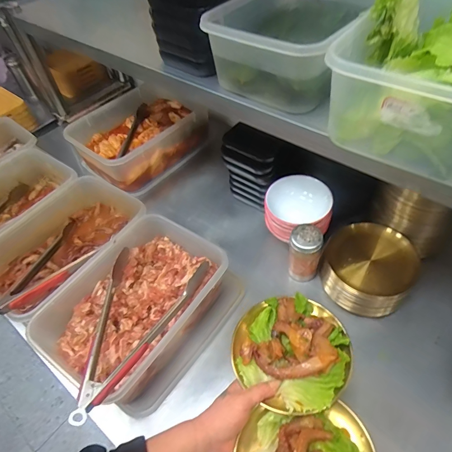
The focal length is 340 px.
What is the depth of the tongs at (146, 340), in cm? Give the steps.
Edges: (207, 260), (68, 422)
Real size ≈ 35.4 cm
Apparent size = √((207 − 68)² + (422 − 260)²) = 213 px
Depth = focal length × real size ÷ apparent size = 340 × 35.4 ÷ 213 = 56.5 cm
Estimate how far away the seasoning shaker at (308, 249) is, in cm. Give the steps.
Edges: (306, 224), (305, 281)
Real size ≈ 11.2 cm
Apparent size = √((306 − 305)² + (281 − 224)²) = 57 px
Depth = focal length × real size ÷ apparent size = 340 × 11.2 ÷ 57 = 66.8 cm
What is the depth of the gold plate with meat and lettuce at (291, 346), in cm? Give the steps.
Edges: (296, 292), (296, 415)
Real size ≈ 17.1 cm
Apparent size = 415 − 292 = 123 px
Depth = focal length × real size ÷ apparent size = 340 × 17.1 ÷ 123 = 47.3 cm
